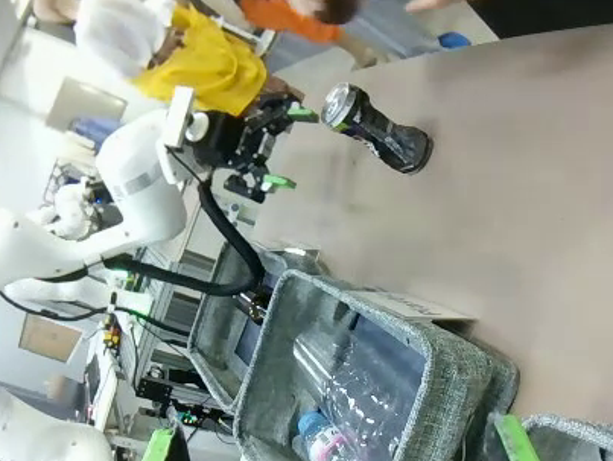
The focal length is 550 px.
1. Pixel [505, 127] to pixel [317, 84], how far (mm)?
around 3037 mm
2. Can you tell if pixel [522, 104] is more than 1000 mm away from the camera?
no
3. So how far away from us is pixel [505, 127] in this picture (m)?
around 0.549 m
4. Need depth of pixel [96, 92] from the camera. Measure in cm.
around 515.8 cm
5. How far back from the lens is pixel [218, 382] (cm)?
around 80.2 cm
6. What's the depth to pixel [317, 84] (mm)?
around 3468 mm
